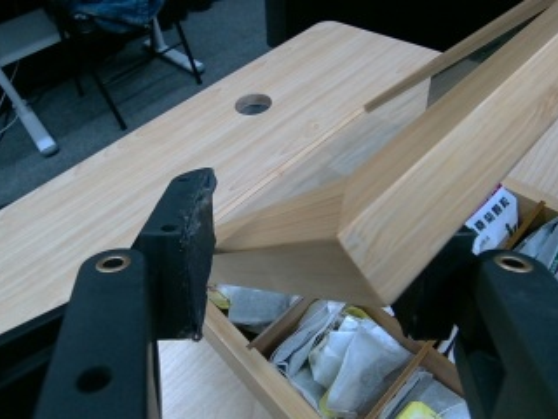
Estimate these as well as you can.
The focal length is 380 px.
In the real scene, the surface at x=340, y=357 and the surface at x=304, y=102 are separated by thirty-six centimetres, point to point.
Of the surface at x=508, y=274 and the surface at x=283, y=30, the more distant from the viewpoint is the surface at x=283, y=30.
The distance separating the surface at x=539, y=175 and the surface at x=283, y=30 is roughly one hundred thirty-three centimetres.
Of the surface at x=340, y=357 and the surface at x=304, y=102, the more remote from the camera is the surface at x=304, y=102.
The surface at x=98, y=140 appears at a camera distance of one hundred sixty-one centimetres.
